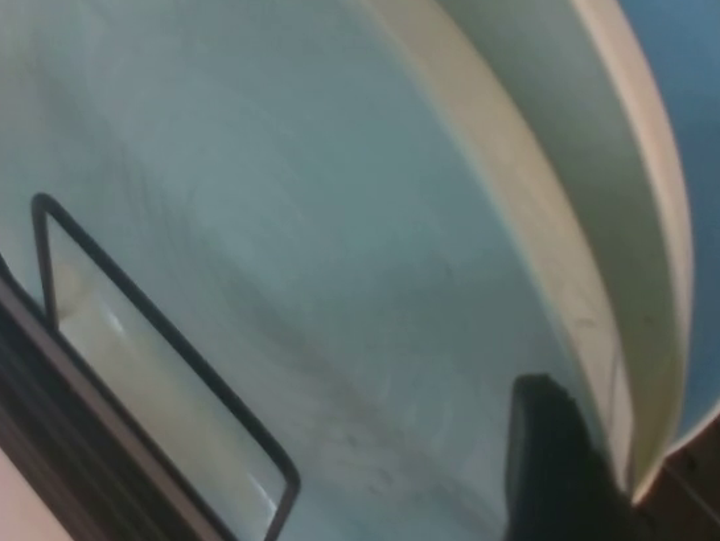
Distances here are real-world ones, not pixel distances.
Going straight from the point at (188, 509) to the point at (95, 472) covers 3 cm.
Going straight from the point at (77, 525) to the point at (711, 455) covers 20 cm.
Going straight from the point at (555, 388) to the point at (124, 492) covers 16 cm.
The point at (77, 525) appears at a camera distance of 23 cm.
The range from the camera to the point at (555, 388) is 11 cm.
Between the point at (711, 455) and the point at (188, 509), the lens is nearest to the point at (188, 509).
